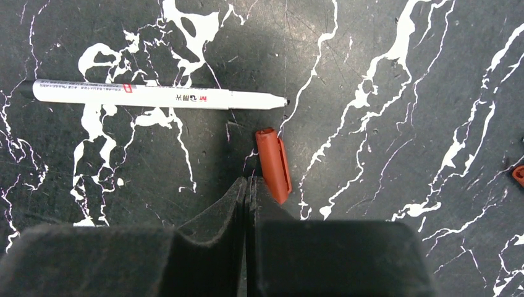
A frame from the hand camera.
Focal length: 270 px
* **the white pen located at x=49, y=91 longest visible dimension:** 5 in
